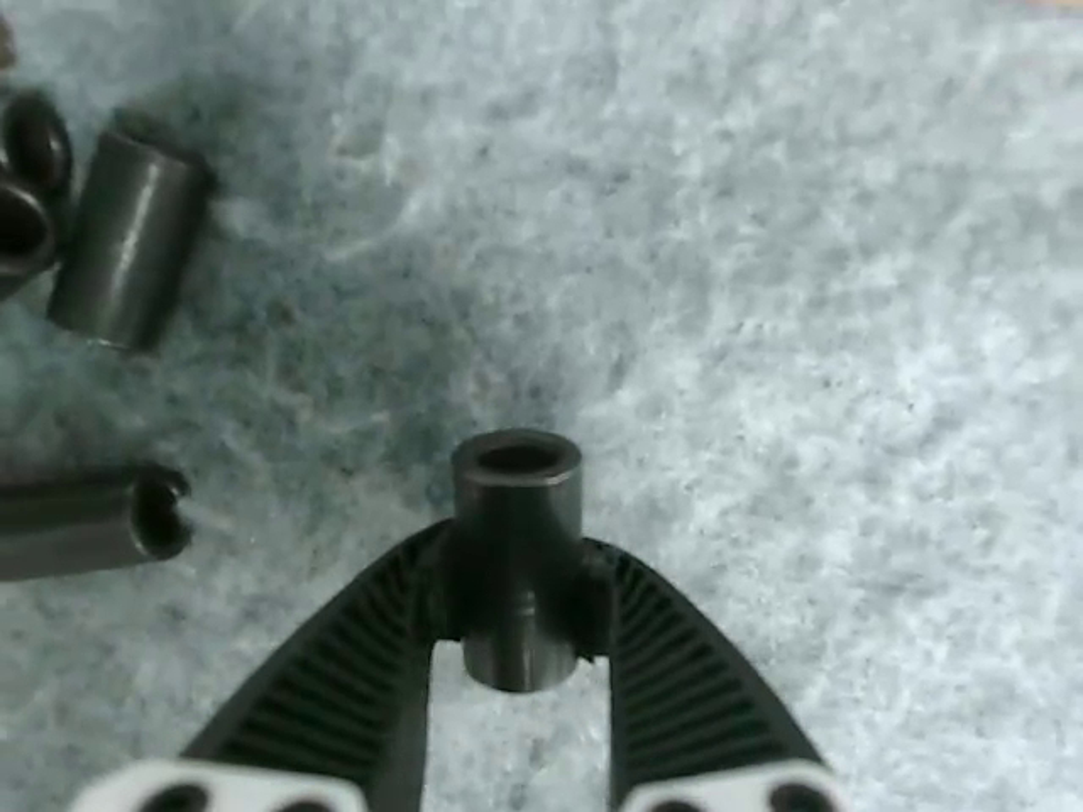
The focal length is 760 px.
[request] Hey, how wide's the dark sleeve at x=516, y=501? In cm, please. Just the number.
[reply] 2.0
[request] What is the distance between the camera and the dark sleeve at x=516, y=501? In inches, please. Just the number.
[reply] 4.1
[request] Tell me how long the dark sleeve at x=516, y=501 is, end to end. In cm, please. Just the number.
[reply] 3.9
